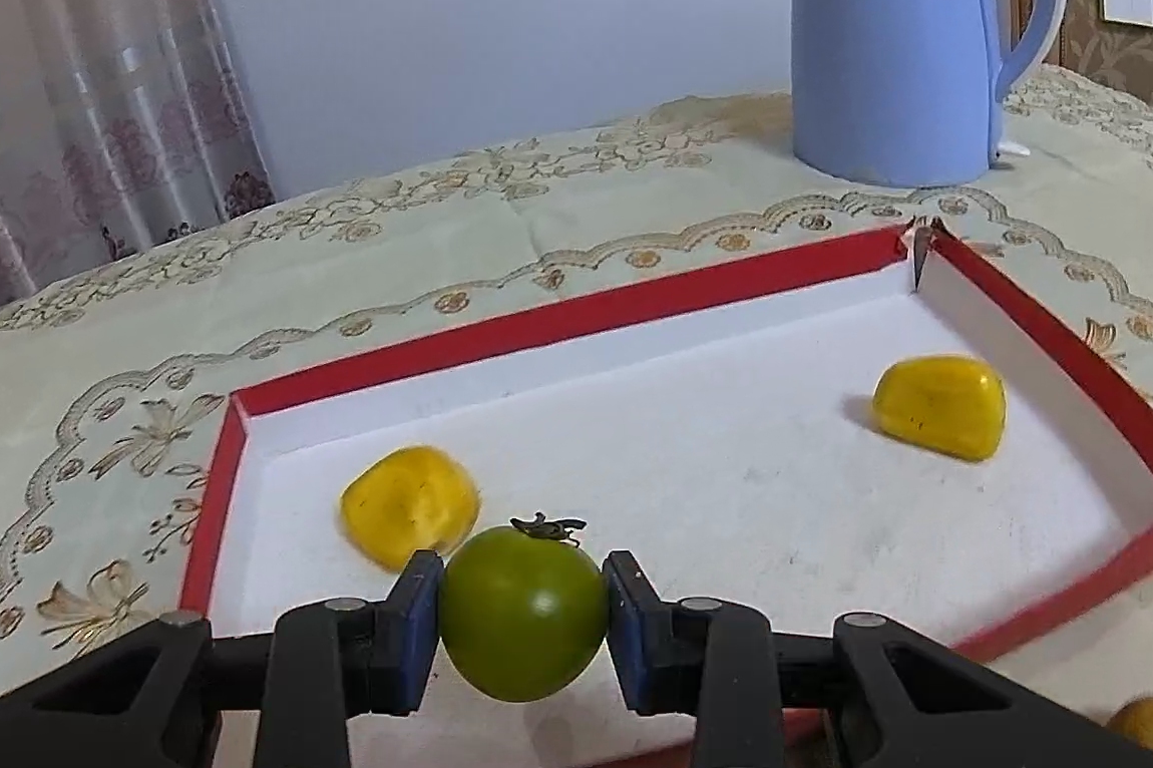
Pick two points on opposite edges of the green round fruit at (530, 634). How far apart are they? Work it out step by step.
Physical size ≈ 3.3 cm
Endpoints: (493, 528), (552, 693)
Apparent size = √((552 − 493)² + (693 − 528)²) = 175 px
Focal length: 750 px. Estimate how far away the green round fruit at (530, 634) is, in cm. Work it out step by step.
Distance = focal length × physical size / apparent size = 750 × 3.3 / 175 = 14.1 cm
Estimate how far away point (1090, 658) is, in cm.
16.3
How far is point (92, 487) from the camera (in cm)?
32.1
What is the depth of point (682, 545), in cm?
23.4
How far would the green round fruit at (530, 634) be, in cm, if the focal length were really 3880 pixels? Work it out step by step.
Distance = focal length × physical size / apparent size = 3880 × 3.3 / 175 = 73.2 cm
